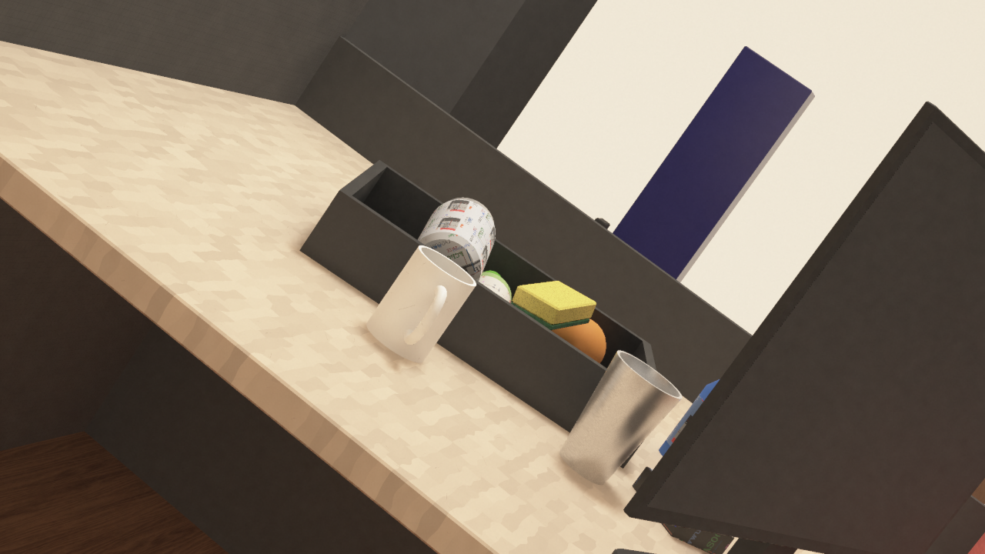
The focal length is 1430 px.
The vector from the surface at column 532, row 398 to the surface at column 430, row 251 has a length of 0.2 meters.
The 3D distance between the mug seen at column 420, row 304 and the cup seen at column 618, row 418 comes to 0.2 meters.
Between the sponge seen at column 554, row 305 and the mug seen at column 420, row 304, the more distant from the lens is the sponge.
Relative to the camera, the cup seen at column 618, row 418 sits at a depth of 1.3 meters.
